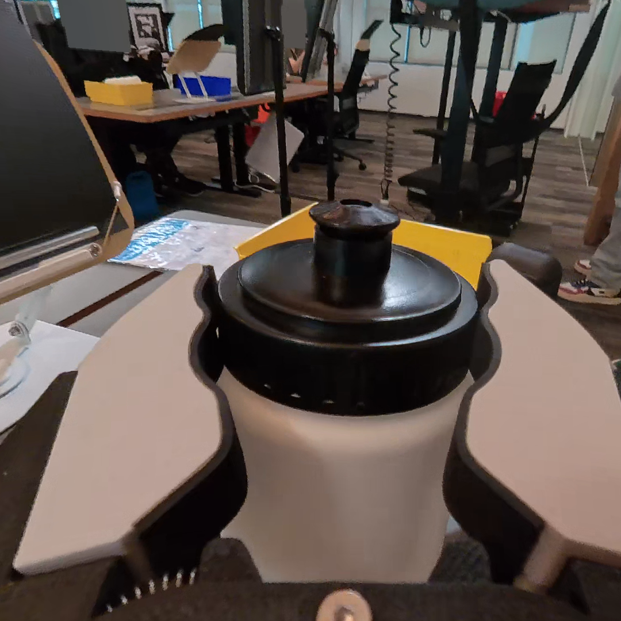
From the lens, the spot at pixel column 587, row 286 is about 220.4 cm away.
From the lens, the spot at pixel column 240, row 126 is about 352.0 cm away.
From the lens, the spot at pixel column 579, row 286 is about 221.2 cm away.
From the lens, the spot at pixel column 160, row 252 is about 82.0 cm away.
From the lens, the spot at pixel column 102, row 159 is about 51.0 cm away.
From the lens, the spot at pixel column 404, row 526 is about 11.4 cm away.
